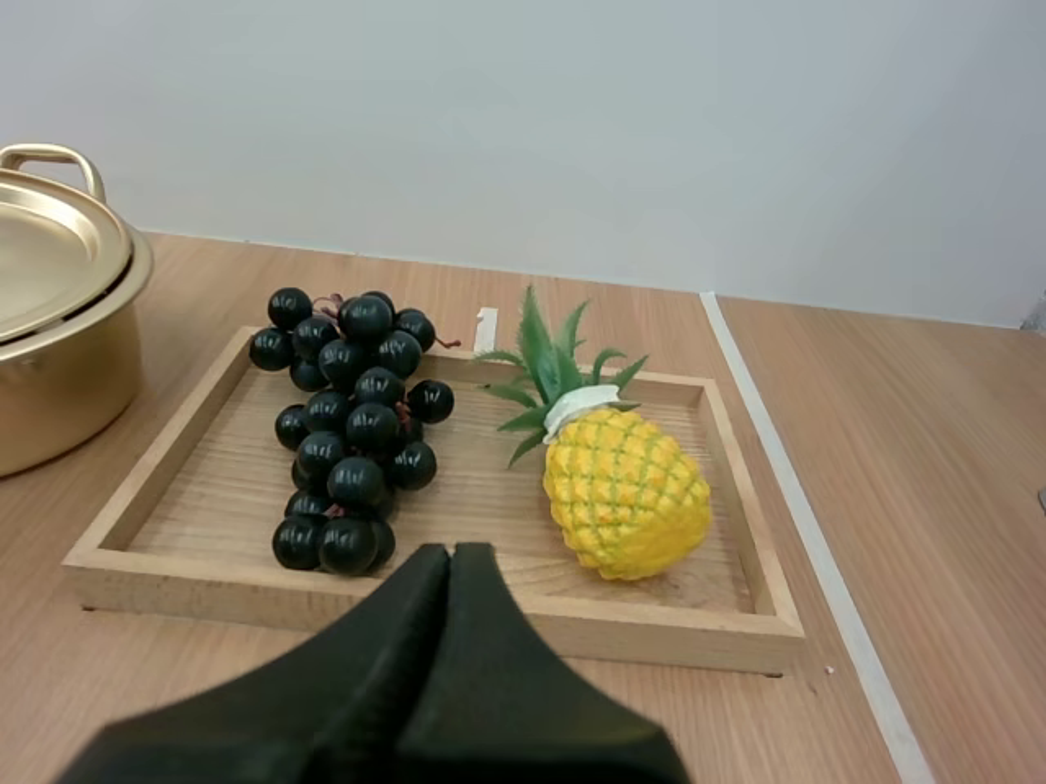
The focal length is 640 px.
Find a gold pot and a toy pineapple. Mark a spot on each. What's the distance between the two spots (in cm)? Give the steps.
Gold pot: at (74, 265), depth ≈ 28.6 cm
Toy pineapple: at (626, 490), depth ≈ 22.5 cm
Difference in the image plane ≈ 25.9 cm
Depth difference = 28.6 - 22.5 = 6.1 cm
Distance = √(difference in the image plane² + depth difference²) = √(25.9² + 6.1²) = 26.6 cm
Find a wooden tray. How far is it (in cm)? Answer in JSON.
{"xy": [175, 546], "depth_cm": 24.1}
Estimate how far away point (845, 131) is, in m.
0.41
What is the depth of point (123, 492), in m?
0.24
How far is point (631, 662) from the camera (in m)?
0.23
